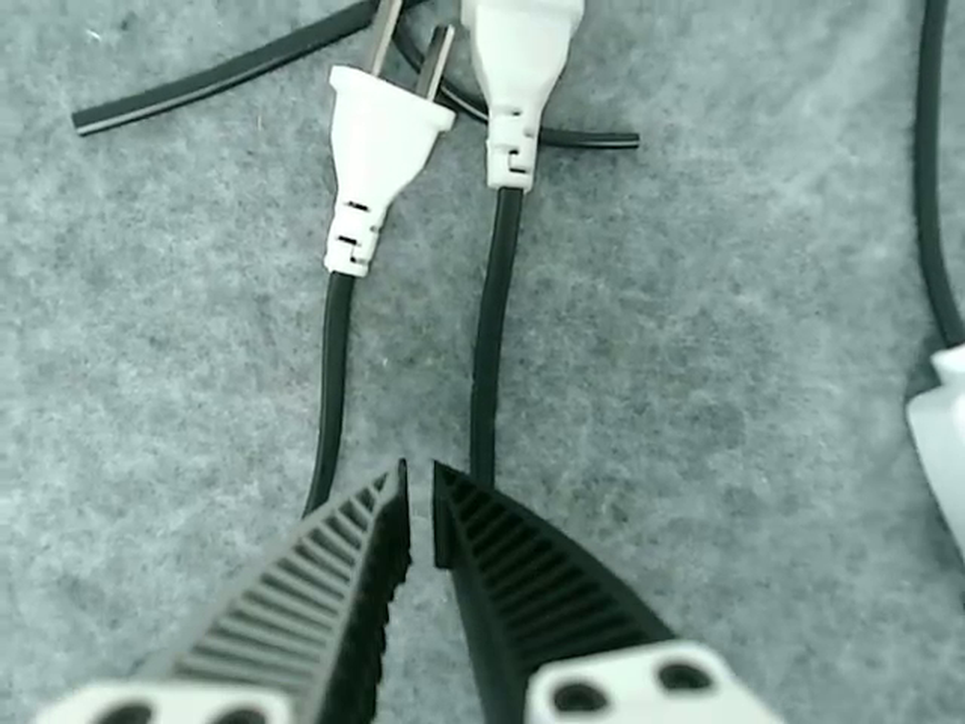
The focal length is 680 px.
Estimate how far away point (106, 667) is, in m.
0.128
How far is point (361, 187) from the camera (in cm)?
11.3
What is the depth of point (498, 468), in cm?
12.8
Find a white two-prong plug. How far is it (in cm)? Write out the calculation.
Location: (380, 145)
Edge pixels: (331, 137), (434, 140)
Span in the image = √((434 - 331)² + (140 - 137)²) = 103 px
Physical span ≈ 1.7 cm
Distance from the camera = focal length × physical span / span in the image = 680 × 1.7 / 103 = 11.2 cm
